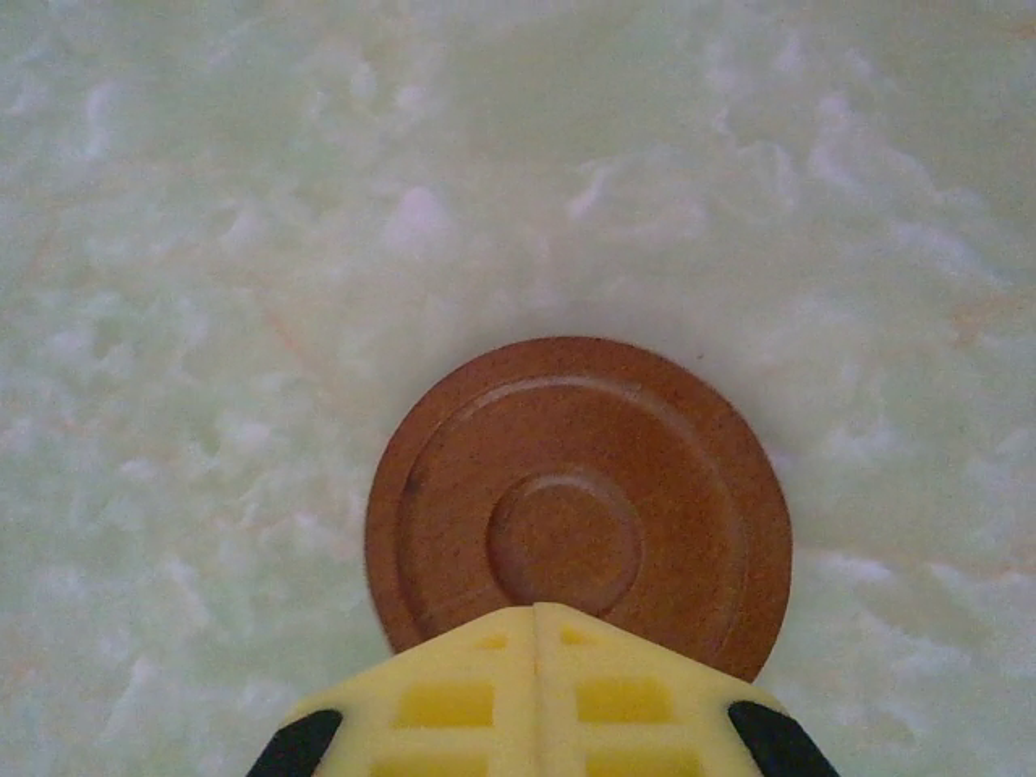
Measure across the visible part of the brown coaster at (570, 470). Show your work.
Physical size ≈ 10.6 cm
Opposite edges: (374, 484), (787, 519)
Size in pixels = √((787 - 374)² + (519 - 484)²) = 414 px
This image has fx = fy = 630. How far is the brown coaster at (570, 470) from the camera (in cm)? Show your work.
Distance from the camera = focal length × physical size / size in pixels = 630 × 10.6 / 414 = 16.1 cm
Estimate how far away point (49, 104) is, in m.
0.21
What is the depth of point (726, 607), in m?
0.15
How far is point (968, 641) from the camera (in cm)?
15.0
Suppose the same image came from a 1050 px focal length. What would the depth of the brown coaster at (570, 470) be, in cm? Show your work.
Distance from the camera = focal length × physical size / size in pixels = 1050 × 10.6 / 414 = 26.9 cm
